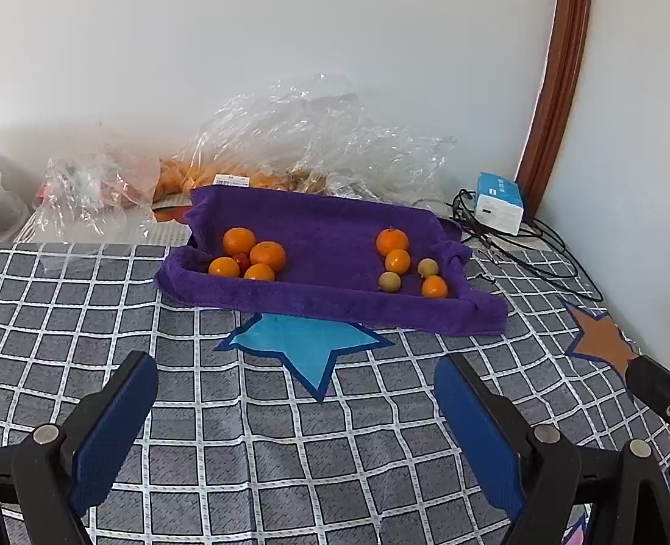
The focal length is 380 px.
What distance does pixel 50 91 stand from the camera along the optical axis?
1.470 feet

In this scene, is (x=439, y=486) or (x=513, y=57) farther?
(x=513, y=57)

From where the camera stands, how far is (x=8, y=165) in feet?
1.617

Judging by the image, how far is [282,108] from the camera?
544 mm

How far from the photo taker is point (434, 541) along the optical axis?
222mm

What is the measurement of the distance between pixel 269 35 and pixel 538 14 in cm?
54.8

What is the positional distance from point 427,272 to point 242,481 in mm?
322

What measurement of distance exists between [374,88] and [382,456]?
565 mm

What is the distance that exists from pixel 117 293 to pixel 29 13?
20.80 inches

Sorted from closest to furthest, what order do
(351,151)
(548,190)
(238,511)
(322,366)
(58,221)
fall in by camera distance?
1. (238,511)
2. (322,366)
3. (58,221)
4. (351,151)
5. (548,190)

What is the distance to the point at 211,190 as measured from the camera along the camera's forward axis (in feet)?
1.619

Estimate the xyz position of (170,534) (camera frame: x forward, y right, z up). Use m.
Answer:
(0.193, -0.106, -0.183)

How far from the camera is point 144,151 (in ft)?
1.818

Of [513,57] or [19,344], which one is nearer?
[19,344]

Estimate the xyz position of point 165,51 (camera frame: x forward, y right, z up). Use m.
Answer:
(0.476, -0.263, 0.351)

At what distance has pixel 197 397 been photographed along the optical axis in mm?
286

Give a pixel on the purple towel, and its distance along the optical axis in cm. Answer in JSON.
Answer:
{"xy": [333, 251], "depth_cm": 48.3}

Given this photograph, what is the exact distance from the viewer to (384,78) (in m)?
0.588
